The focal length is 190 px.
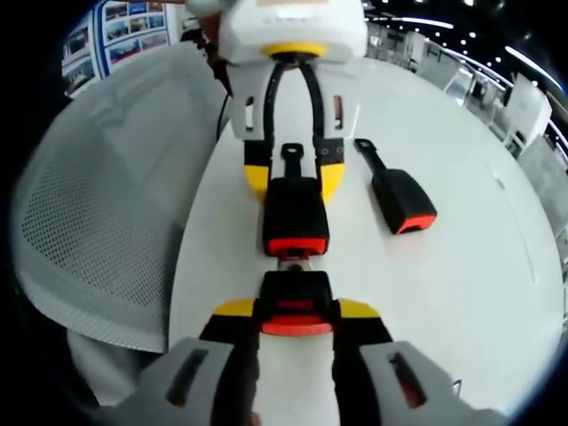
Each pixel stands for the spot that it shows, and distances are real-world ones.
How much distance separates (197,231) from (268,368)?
13.8cm

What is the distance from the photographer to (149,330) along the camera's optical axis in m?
0.108

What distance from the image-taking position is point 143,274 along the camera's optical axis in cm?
12.8

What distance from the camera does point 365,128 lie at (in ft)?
0.889

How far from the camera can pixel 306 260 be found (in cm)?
14.0

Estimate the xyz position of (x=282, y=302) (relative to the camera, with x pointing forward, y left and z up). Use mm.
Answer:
(109, 4, -54)

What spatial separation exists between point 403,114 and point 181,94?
0.446m

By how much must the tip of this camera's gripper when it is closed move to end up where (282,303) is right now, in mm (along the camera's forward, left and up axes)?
(-17, 8, 7)

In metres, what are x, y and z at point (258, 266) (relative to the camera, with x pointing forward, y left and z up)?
(0.148, 0.025, -0.041)

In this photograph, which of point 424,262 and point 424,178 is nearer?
point 424,262

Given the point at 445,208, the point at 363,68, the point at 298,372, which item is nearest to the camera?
the point at 298,372

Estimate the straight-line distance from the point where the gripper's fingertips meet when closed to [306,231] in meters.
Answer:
0.053

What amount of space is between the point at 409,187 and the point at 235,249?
0.178 meters

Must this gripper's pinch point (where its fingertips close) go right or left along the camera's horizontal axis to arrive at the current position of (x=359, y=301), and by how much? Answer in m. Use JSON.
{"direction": "right", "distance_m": 0.051}

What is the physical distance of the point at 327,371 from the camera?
10.0 centimetres

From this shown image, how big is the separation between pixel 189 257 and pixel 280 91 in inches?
15.82

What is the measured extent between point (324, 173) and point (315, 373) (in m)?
0.158

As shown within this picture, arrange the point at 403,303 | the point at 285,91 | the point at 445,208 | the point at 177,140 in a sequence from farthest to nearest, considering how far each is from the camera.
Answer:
the point at 285,91
the point at 177,140
the point at 445,208
the point at 403,303

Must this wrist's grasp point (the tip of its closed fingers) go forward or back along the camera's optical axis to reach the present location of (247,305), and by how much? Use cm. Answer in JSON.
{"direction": "back", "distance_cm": 3.2}

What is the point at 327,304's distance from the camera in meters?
0.110

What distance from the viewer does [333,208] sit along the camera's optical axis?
0.180 m

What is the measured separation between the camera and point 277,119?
0.283m

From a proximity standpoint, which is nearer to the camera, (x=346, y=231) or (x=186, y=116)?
(x=346, y=231)

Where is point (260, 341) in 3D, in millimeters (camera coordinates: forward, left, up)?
(115, 21, -91)

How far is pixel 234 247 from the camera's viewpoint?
6.21 inches

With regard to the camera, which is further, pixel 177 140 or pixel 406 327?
pixel 177 140

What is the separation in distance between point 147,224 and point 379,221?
0.234 metres
